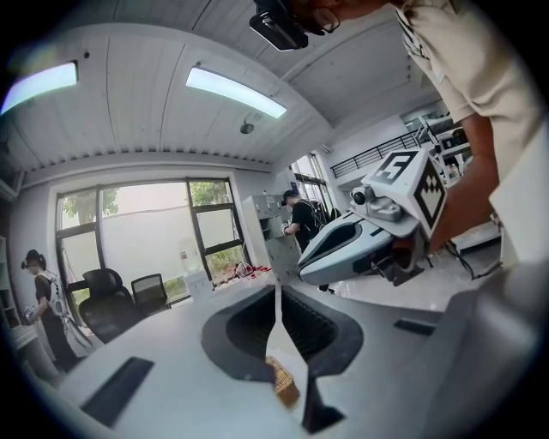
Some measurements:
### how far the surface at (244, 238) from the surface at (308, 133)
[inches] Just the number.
107.8

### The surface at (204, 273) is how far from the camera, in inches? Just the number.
65.3

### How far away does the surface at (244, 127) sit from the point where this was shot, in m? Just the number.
1.484

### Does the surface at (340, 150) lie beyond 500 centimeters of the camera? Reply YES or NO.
YES

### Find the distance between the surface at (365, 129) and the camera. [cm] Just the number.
543.7

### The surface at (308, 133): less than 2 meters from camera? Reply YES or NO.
NO

